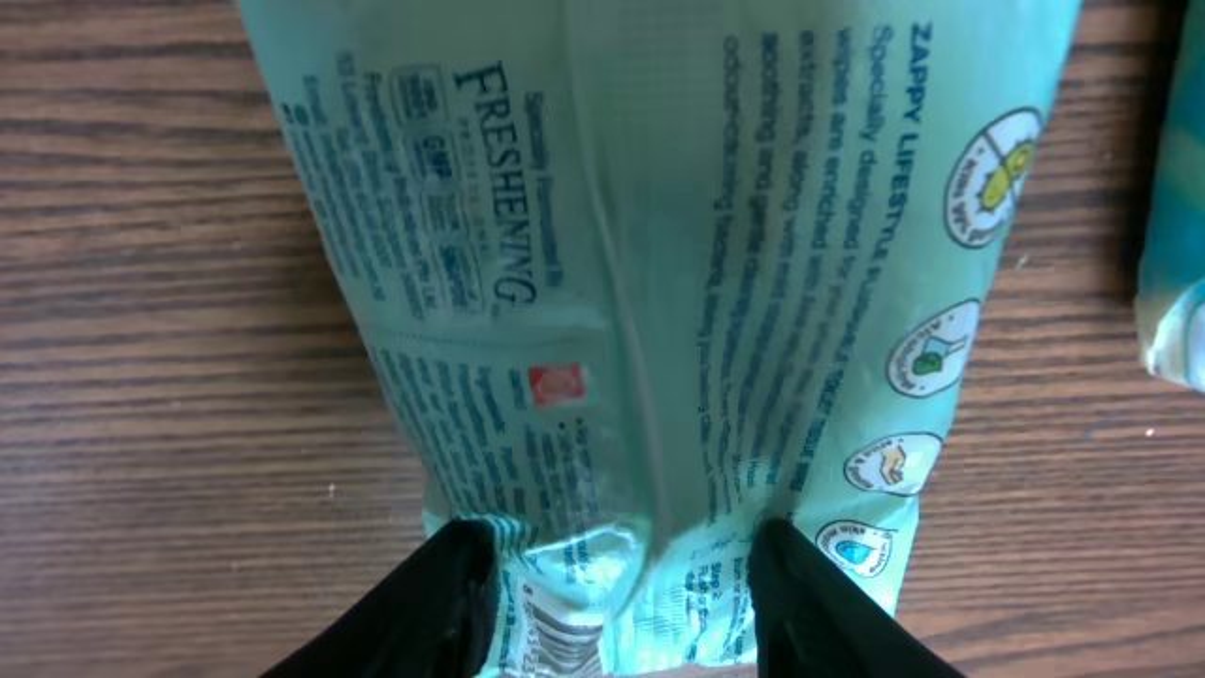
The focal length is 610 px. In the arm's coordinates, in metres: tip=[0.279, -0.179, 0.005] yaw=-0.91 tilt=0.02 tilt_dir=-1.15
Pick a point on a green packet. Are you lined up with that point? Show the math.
Green packet: pixel (663, 198)
Going straight down, the gripper lands at: (598, 556)
Error right in the picture ~ 0.006 m
Error up in the picture ~ 0.059 m
Picture right, in the arm's axes = (cos(yaw), sin(yaw)) = (cos(-0.91), sin(-0.91)) = (0.614, -0.790)
Picture up, in the arm's axes = (-sin(yaw), cos(yaw)) = (0.790, 0.614)
Move = error right * picture right + error up * picture up = 0.006 * (0.614, -0.790) + 0.059 * (0.790, 0.614) = (0.050, 0.031) m
Goal = tip + move = (0.279, -0.179) + (0.050, 0.031) = (0.329, -0.148) m
Distance to move = sqrt(0.050**2 + 0.031**2) = 0.059 m
Lined up (within 0.02 m)? 0.059 >= 0.02, so no
